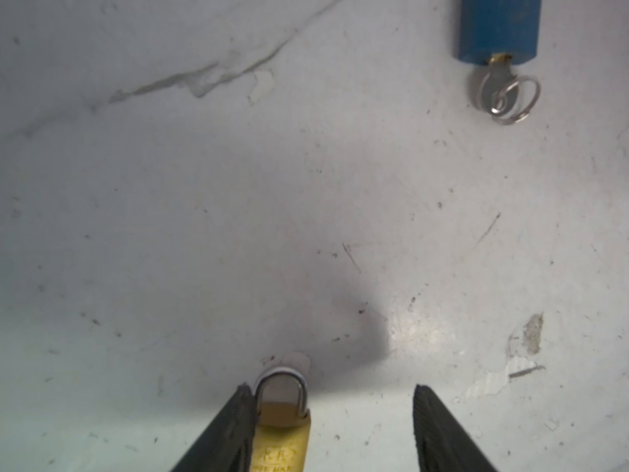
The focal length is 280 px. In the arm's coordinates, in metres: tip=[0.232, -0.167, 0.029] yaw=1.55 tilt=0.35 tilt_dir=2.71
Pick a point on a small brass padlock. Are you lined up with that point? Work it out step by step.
Small brass padlock: pixel (281, 444)
Spot straight below the gripper: (328, 376)
Offset right in the picture ≈ -0.019 m
Offset up in the picture ≈ -0.016 m
Picture right, in the arm's axes = (cos(yaw), sin(yaw)) = (cos(1.55), sin(1.55)) = (0.021, 1.000)
Picture up, in the arm's axes = (-sin(yaw), cos(yaw)) = (-1.000, 0.021)
Move = offset right · picture right + offset up · picture up = -0.019 · (0.021, 1.000) + (-0.016) · (-1.000, 0.021) = (0.016, -0.019) m
New position = tip + move = (0.232, -0.167) + (0.016, -0.019) = (0.248, -0.186) m
Distance to move = √(0.016² + (-0.019)²) = 0.025 m
Lined up (within 0.02 m)? 0.025 ≥ 0.02, so no
